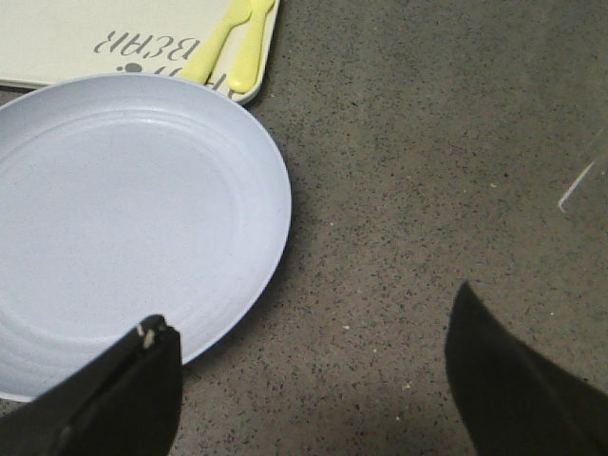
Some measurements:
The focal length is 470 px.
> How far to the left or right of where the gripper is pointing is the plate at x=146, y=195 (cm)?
left by 10.8 cm
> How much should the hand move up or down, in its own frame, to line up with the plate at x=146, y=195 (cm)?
down by 2.6 cm
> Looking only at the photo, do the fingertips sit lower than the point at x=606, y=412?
no
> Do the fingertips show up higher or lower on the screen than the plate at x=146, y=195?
lower
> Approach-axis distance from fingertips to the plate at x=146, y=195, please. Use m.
0.202 m
